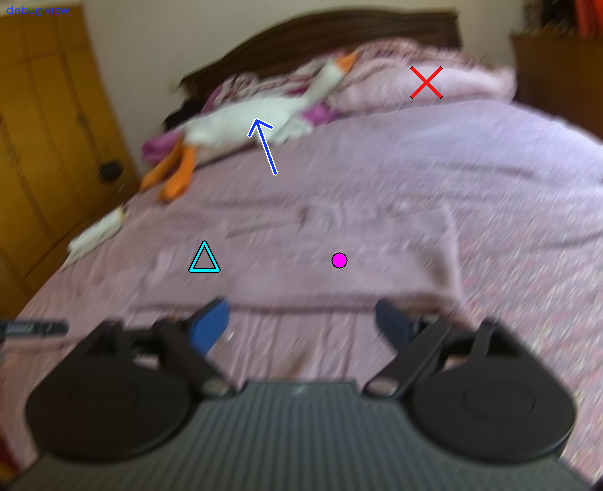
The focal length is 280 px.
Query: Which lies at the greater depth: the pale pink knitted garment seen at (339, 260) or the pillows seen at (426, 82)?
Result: the pillows
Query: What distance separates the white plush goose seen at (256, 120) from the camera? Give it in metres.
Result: 1.021 m
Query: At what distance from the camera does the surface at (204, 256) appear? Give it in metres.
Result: 0.395 m
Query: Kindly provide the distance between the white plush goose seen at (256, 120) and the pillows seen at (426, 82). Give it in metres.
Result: 0.694 m
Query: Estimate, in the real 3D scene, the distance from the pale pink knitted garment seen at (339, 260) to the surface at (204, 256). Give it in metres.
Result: 0.208 m
